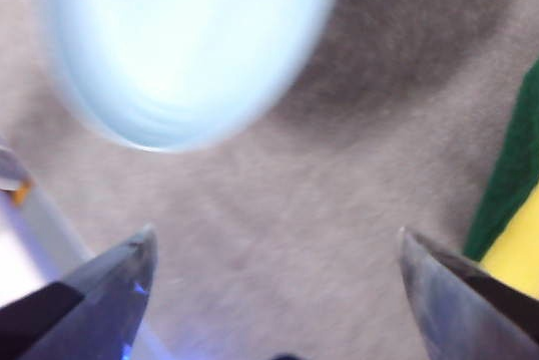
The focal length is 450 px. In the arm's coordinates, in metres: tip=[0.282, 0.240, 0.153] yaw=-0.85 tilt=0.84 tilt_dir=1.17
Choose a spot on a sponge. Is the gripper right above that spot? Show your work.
Sponge: at (538, 185)
Spot straight below the gripper: (388, 283)
Error right in the picture ≈ 0.076 m
Error up in the picture ≈ 0.030 m
Picture right, in the arm's axes = (cos(yaw), sin(yaw)) = (cos(-0.85), sin(-0.85)) = (0.660, -0.751)
Picture up, in the arm's axes = (-sin(yaw), cos(yaw)) = (0.751, 0.660)
Move = error right × picture right + error up × picture up = 0.076 × (0.660, -0.751) + 0.030 × (0.751, 0.660) = (0.073, -0.037) m
Goal = tip + move = (0.282, 0.240) + (0.073, -0.037) = (0.355, 0.203) m
Distance to move = √(0.073² + (-0.037)²) = 0.082 m
Lined up (within 0.02 m)? 0.082 ≥ 0.02, so no
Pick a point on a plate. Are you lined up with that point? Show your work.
Plate: at (191, 24)
Spot straight below the gripper: (388, 283)
Error right in the picture ≈ -0.070 m
Error up in the picture ≈ 0.125 m
Picture right, in the arm's axes = (cos(yaw), sin(yaw)) = (cos(-0.85), sin(-0.85)) = (0.660, -0.751)
Picture up, in the arm's axes = (-sin(yaw), cos(yaw)) = (0.751, 0.660)
Move = error right × picture right + error up × picture up = -0.070 × (0.660, -0.751) + 0.125 × (0.751, 0.660) = (0.048, 0.135) m
Goal = tip + move = (0.282, 0.240) + (0.048, 0.135) = (0.330, 0.375) m
Distance to move = √(0.048² + 0.135²) = 0.143 m
Lined up (within 0.02 m)? 0.143 ≥ 0.02, so no
